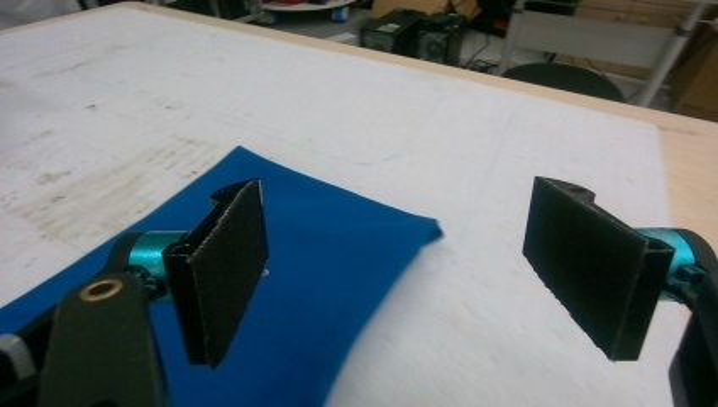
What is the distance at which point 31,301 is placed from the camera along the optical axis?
19.2cm

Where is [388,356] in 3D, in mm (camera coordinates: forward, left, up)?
(178, -15, -74)

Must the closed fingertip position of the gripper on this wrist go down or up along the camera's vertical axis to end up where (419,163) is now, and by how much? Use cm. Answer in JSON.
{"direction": "up", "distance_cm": 4.1}

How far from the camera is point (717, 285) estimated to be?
66 mm

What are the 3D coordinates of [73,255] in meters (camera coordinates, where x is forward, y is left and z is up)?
(0.221, 0.172, -0.031)

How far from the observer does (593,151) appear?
1.007ft

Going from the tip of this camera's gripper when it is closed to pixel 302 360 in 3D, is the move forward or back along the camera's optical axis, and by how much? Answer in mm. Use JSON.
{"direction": "forward", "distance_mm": 57}

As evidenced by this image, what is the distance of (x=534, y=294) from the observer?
0.205m

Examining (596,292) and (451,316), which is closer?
(596,292)

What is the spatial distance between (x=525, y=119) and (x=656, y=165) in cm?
10.8

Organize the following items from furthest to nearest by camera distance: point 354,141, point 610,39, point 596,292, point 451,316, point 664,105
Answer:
point 664,105 > point 610,39 > point 354,141 > point 451,316 > point 596,292

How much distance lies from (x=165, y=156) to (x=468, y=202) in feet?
0.786

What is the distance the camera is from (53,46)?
481 mm

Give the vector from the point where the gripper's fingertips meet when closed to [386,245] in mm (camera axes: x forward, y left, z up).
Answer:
(108, -9, -16)

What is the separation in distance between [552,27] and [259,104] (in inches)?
61.34

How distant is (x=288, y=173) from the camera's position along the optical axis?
0.876 feet

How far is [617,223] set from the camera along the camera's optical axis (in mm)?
77

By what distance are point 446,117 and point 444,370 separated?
240 millimetres

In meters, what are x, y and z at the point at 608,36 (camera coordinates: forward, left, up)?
(1.410, -0.972, 0.650)

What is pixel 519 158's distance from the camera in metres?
0.299

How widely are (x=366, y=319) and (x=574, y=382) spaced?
0.101 m

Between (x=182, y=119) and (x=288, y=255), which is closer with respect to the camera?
(x=288, y=255)

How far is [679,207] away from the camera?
27.5cm

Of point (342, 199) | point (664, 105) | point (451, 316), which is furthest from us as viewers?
point (664, 105)

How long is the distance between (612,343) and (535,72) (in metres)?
1.071

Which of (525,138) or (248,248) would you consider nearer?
(248,248)

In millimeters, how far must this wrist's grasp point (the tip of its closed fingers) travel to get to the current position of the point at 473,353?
105
